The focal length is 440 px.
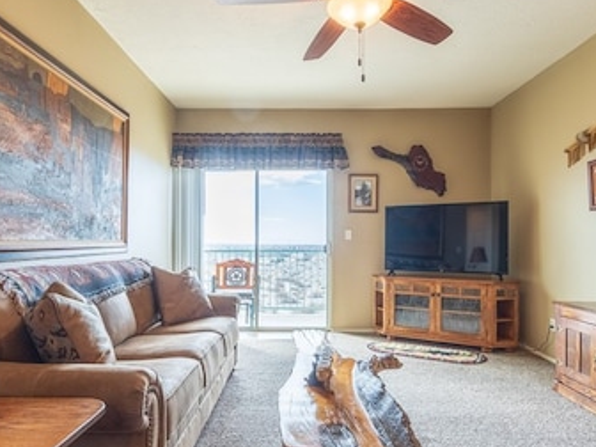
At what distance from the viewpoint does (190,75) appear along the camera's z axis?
407cm

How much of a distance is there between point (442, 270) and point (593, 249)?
4.45 feet

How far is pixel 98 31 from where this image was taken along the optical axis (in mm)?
3104

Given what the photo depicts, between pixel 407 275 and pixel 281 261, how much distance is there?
1.64 metres

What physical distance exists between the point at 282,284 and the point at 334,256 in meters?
0.88

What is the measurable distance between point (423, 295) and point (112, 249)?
9.59 ft

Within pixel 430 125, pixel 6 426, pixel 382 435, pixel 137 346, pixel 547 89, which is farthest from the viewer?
pixel 430 125

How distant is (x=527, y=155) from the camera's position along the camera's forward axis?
427cm

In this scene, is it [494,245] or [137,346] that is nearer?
[137,346]

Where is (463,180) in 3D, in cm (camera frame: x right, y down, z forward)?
(188, -48, 500)

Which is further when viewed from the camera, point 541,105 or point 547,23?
point 541,105

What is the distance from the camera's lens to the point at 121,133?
11.4 ft

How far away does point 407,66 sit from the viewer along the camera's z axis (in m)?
3.85

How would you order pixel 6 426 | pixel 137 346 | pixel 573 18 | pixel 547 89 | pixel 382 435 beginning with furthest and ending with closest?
pixel 547 89
pixel 573 18
pixel 137 346
pixel 382 435
pixel 6 426

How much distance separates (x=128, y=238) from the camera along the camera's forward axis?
3.66 m

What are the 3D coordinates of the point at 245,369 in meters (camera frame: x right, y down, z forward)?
(-0.42, 1.18, 3.44)

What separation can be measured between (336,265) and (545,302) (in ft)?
6.86

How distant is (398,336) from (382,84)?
2.54 meters

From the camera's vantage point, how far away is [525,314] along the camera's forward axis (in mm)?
4206

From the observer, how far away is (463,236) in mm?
4261

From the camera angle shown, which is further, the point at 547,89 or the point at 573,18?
the point at 547,89

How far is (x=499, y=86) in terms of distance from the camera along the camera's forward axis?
4368 mm

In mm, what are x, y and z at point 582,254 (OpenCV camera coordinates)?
(2225, 253, 3426)
